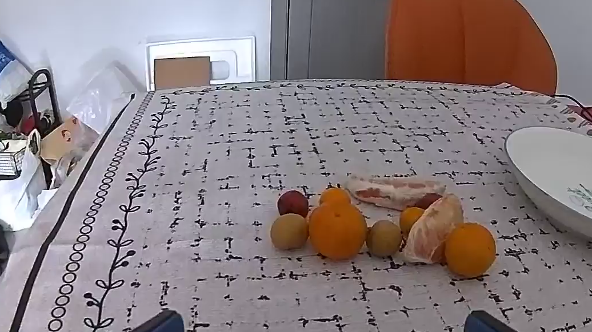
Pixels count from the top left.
range the white plate at x=588, y=186 to the large orange at x=338, y=227 (cm): 30.8
the yellow-green fruit at x=290, y=227 breadth (cm): 2.6
distance camera to the yellow-green fruit at x=290, y=227 (cm): 29.4
the large orange at x=338, y=227 breadth (cm): 3.9
